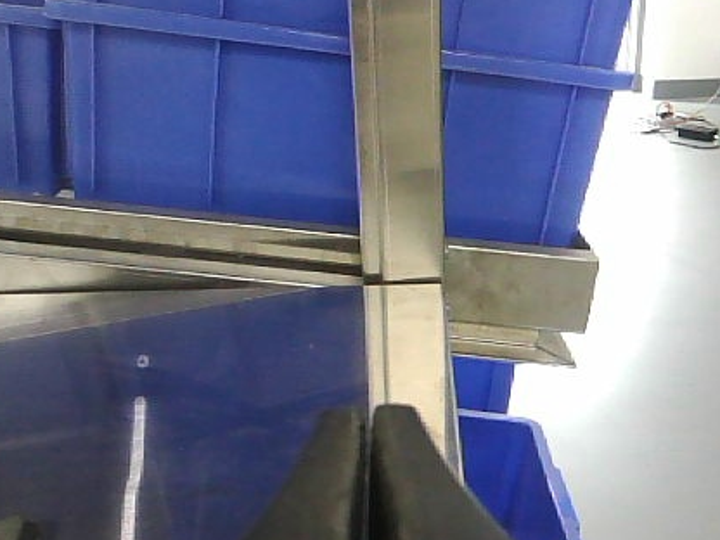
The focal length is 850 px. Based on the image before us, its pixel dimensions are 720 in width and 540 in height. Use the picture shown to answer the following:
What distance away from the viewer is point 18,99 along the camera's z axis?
747 mm

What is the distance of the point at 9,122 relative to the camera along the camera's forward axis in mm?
755

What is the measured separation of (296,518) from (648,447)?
6.745 feet

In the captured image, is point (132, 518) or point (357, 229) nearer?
point (132, 518)

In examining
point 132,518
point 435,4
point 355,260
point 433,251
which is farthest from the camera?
point 355,260

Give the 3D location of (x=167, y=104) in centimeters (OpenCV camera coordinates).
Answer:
(-16.0, -13.7, 70.6)

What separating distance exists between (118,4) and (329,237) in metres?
0.248

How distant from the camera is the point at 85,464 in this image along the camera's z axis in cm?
44.1

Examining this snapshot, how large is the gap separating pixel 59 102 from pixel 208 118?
0.150 m

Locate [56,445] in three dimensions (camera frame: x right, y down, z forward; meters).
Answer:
(-0.161, 0.093, 0.456)

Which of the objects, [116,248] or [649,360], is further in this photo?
[649,360]

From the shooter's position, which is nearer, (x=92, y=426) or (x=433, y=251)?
(x=92, y=426)

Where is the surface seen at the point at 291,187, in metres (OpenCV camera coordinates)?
(-0.058, -0.070, 0.729)

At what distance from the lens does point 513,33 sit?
0.676 metres

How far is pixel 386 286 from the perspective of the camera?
642 mm

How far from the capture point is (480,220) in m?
0.738

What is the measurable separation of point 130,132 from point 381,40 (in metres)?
0.249

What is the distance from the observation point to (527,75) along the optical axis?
676 mm

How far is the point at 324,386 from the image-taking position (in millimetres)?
507

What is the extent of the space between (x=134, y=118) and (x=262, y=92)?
11.1 centimetres

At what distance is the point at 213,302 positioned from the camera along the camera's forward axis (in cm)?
63.0

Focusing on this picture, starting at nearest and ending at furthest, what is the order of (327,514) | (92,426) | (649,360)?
(327,514) → (92,426) → (649,360)

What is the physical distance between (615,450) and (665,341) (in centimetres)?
58.6
